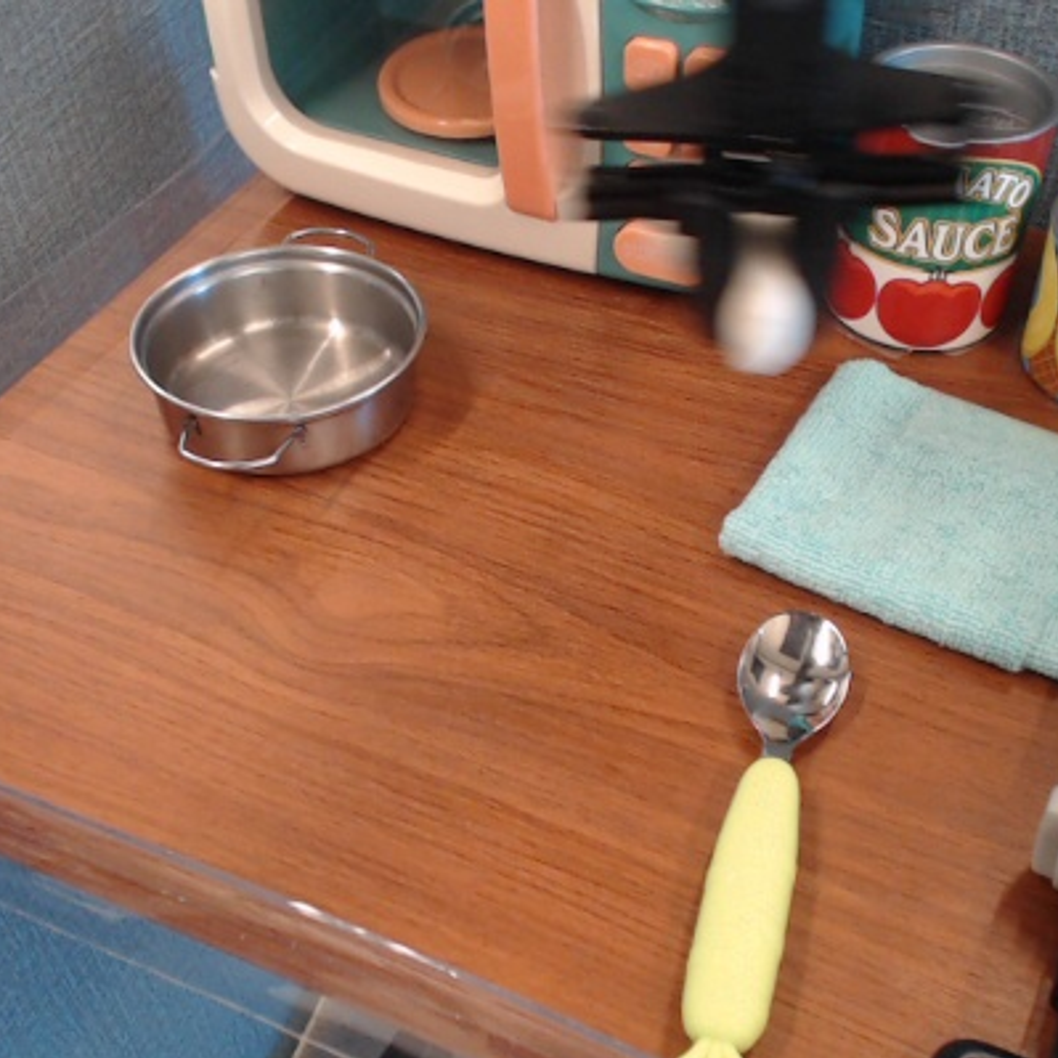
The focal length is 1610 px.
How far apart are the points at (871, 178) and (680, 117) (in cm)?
5.0
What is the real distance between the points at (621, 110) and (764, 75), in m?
0.040
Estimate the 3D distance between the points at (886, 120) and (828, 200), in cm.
2.3
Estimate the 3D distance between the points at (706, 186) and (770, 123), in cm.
2.3
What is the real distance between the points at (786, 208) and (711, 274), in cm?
2.5
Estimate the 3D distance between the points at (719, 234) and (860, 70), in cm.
5.3
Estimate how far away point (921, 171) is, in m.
0.409
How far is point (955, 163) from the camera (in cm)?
40.7
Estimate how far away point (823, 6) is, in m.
0.367
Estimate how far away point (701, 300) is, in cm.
43.2
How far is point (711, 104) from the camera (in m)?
0.403
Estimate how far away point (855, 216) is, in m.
0.407
